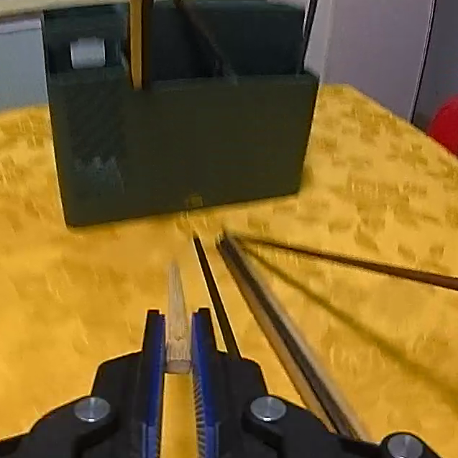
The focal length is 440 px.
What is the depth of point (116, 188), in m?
0.34
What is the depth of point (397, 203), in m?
0.39
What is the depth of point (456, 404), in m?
0.21
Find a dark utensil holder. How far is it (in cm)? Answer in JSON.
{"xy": [199, 139], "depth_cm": 33.2}
